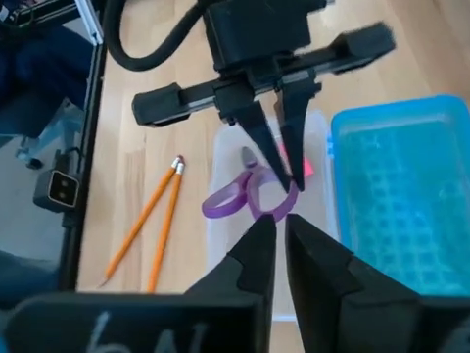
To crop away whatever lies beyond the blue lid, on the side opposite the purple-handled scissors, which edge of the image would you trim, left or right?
Right.
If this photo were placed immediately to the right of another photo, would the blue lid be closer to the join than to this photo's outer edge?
No.
